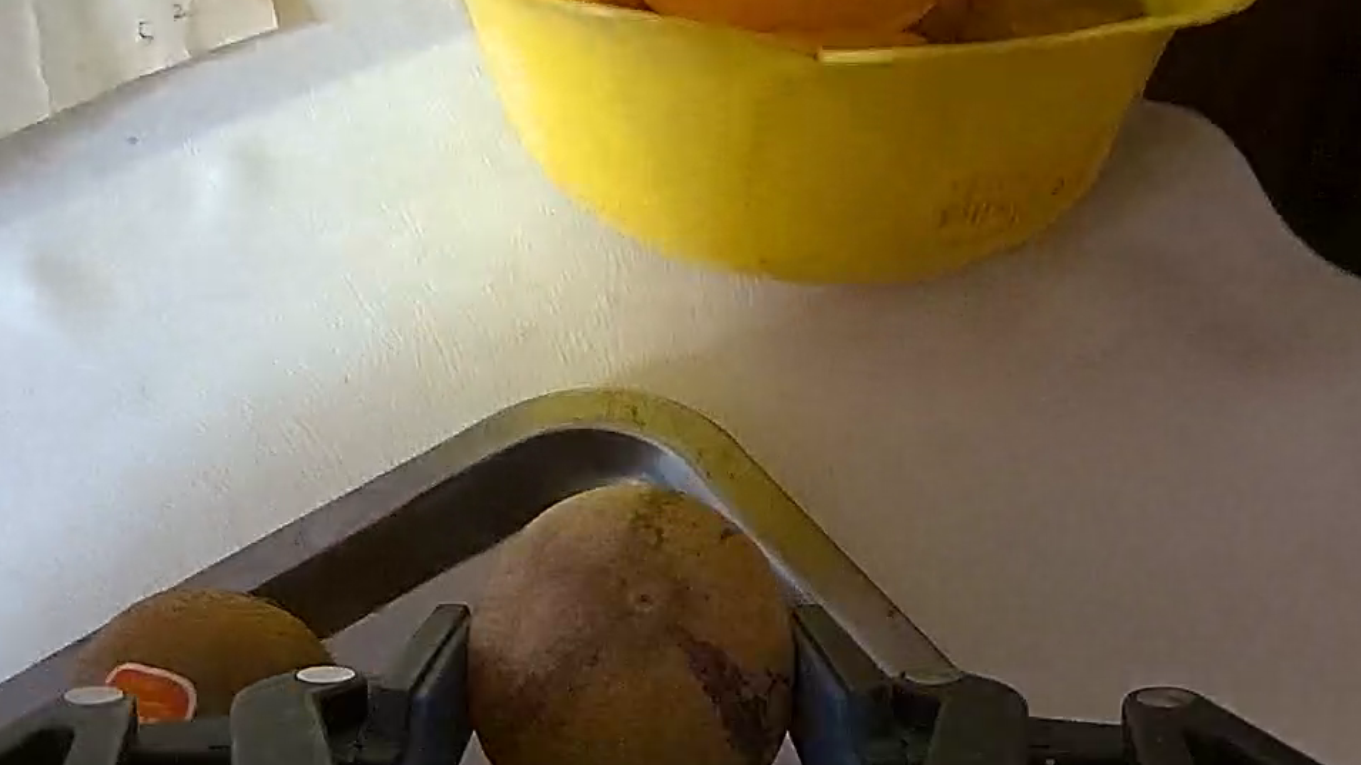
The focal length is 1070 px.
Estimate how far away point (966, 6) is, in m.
0.237
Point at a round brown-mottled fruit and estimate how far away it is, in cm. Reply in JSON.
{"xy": [630, 626], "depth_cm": 11.7}
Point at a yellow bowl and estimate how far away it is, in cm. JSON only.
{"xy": [733, 150], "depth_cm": 20.3}
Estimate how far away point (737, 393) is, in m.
0.241
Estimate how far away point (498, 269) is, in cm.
27.2
